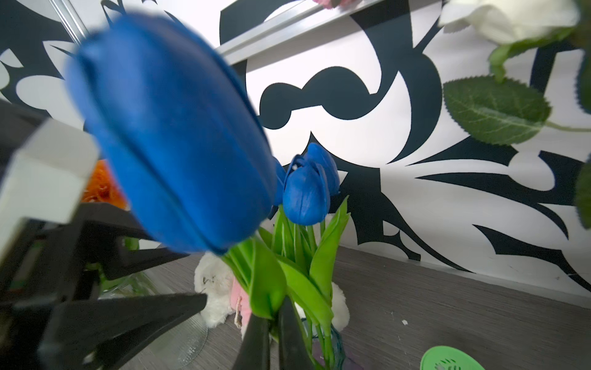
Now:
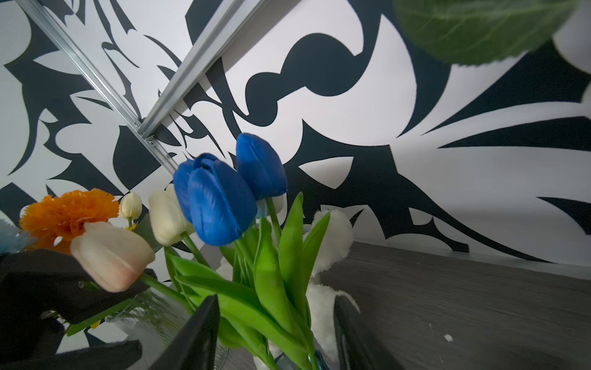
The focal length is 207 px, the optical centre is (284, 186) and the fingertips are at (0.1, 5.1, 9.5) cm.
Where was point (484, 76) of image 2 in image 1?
[456, 133]
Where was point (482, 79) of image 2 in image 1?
[454, 135]
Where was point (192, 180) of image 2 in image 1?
[301, 174]
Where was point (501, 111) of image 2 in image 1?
[462, 160]
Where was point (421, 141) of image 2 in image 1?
[404, 170]
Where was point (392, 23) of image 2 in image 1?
[403, 79]
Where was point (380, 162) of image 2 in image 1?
[369, 180]
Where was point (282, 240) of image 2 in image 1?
[331, 232]
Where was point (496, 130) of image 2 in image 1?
[456, 173]
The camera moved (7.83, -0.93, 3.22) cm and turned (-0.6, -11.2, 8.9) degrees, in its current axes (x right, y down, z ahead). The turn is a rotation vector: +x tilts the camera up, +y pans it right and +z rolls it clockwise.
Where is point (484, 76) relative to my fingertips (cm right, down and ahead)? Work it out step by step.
Same point in image 1: (456, 133)
Lens distortion: small
Without the rotation = (456, 133) rotated by (0.6, 11.2, -8.9) degrees = (526, 84)
Disparity in x = 526 - 484 = 42 px
Pixels from centre = 526 - 284 = 242 px
Depth = (focal length · move right - pixels from centre · move ahead) / disparity = (207 · 7.83 - 242 · 3.22) / 42 = (1620.81 - 779.24) / 42 = 841.57 / 42 = 20.0 cm
Right of the camera ≈ 19.4 cm
Down from the camera ≈ -10.0 cm
Offset = (right, down, depth) - fingertips = (19.4, -10.0, 20.0) - (0.1, 5.1, 9.5) = (19.3, -15.1, 10.5) cm
Between the fingers? no
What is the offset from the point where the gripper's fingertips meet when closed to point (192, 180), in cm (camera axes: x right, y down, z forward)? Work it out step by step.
Same point in image 1: (301, 174)
Lens distortion: small
Without the rotation = (301, 174) rotated by (0.6, 11.2, -8.9) degrees = (340, 166)
Disparity in x = 340 - 192 = 148 px
Pixels from centre = 340 - 284 = 56 px
Depth = (focal length · move right - pixels from centre · move ahead) / disparity = (207 · 7.83 - 56 · 3.22) / 148 = (1620.81 - 180.32) / 148 = 1440.49 / 148 = 9.7 cm
Right of the camera = (x - centre x) · depth / focal length = (192 - 284) · 9.7 / 207 = -4.3 cm
Down from the camera = (y - centre y) · depth / focal length = (180 - 186) · 9.7 / 207 = -0.3 cm
Offset = (right, down, depth) - fingertips = (-4.3, -0.3, 9.7) - (0.1, 5.1, 9.5) = (-4.4, -5.4, 0.2) cm
Between the fingers? no
